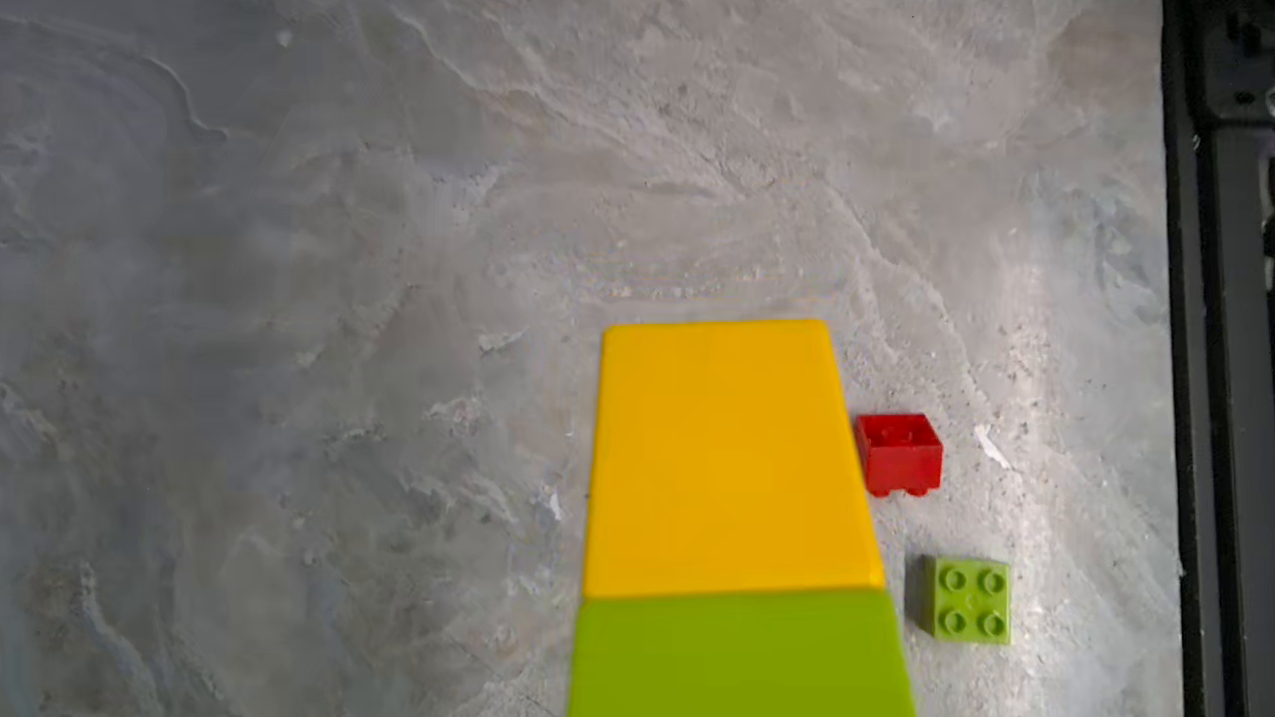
If the yellow brick at (730, 495) and the small lime brick at (971, 584) traded places in a tray, with the small lime brick at (971, 584) moving to where the yellow brick at (730, 495) is, which way in the image would the small lime brick at (971, 584) move, left or right?
Answer: Left.
If a visual-servo error is the yellow brick at (730, 495)'s pixel position minus the small lime brick at (971, 584)'s, does the x part of that error point left or right?
Answer: Left.
If y grows downward from the top of the photo, does the small red studded plastic brick at (897, 441) have a smaller y than the small lime brick at (971, 584)?
Answer: Yes.
